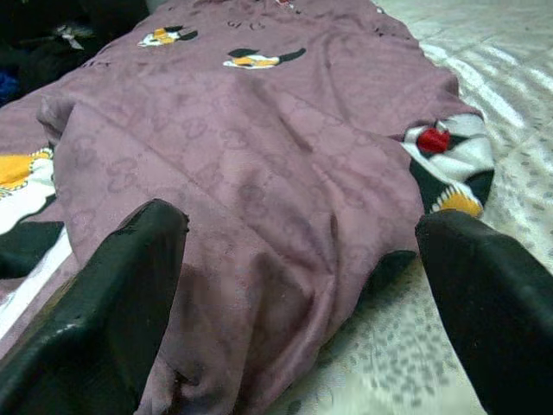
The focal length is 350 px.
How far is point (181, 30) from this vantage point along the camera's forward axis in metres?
0.821

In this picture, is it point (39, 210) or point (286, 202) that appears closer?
point (286, 202)

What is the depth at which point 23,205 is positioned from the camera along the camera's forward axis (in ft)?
0.957

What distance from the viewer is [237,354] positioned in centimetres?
12.1

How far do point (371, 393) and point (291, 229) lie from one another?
89mm

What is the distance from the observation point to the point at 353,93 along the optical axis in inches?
16.13

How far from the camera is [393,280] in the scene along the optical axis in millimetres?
221

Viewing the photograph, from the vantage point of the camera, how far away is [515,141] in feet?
1.109

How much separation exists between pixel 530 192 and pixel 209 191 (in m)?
0.261

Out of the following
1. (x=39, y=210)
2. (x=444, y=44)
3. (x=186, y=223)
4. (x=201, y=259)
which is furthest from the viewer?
(x=444, y=44)

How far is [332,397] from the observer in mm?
168

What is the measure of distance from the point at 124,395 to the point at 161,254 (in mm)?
29

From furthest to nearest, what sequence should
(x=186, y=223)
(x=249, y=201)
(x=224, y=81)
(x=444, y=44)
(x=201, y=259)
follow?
(x=444, y=44) → (x=224, y=81) → (x=249, y=201) → (x=201, y=259) → (x=186, y=223)

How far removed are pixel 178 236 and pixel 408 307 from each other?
15.8cm

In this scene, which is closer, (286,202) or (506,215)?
(286,202)

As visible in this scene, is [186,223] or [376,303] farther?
[376,303]

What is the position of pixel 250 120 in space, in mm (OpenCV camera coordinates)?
(-14, -45, 191)

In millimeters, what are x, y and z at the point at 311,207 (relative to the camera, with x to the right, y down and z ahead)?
(16, 1, 166)

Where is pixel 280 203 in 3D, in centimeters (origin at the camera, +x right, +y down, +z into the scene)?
(0.2, -0.1, 15.7)

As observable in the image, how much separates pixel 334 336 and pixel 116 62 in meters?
0.692

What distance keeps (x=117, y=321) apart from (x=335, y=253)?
117mm

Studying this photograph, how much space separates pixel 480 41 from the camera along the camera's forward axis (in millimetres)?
605

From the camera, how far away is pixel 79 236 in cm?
13.5
